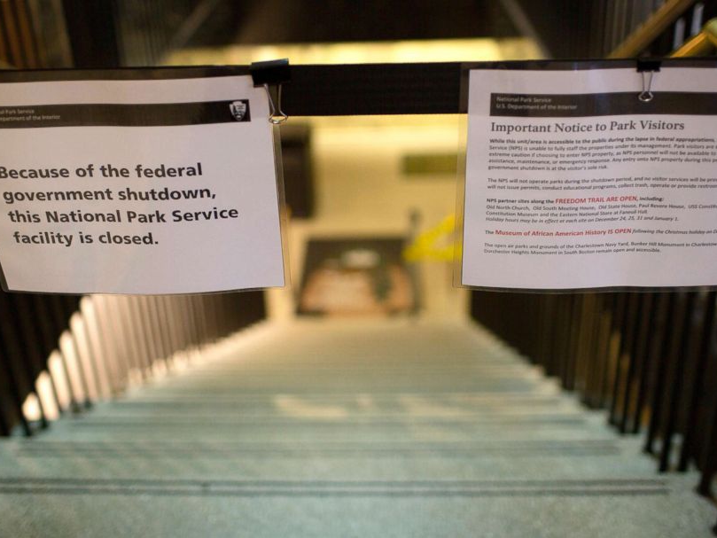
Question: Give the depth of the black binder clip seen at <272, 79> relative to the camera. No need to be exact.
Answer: 53 centimeters

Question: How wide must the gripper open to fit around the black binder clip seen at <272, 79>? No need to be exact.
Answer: 3 centimeters

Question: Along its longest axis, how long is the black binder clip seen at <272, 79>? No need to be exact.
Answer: 6 centimeters

